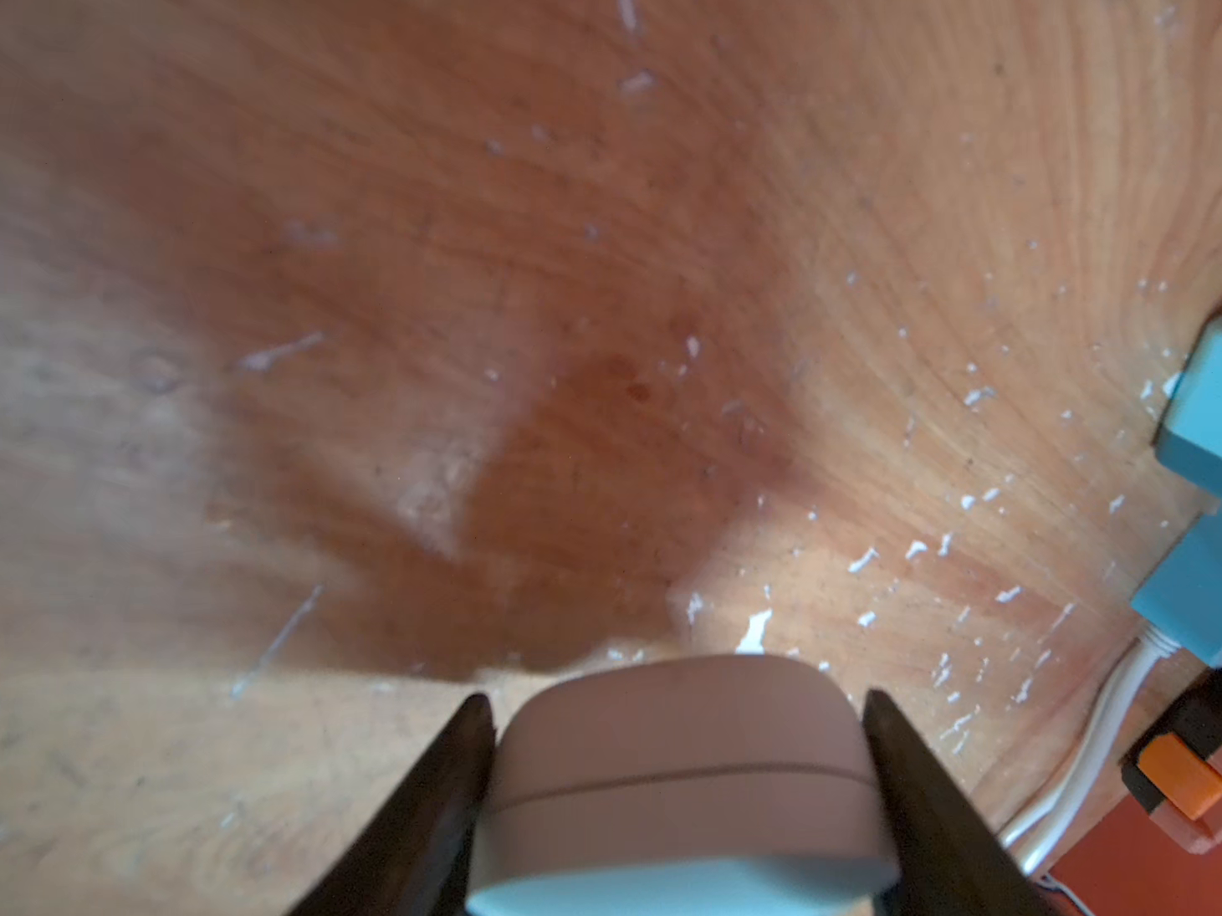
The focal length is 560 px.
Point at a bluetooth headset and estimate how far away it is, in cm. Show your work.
Pixel: (679, 752)
Edges: (488, 788), (878, 788)
Span in pixels = 878 - 488 = 390 px
Real span ~ 5.3 cm
Depth = focal length * real span / span in pixels = 560 * 5.3 / 390 = 7.6 cm
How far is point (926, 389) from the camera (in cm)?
11.4
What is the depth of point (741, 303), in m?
0.09
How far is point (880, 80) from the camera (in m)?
0.08
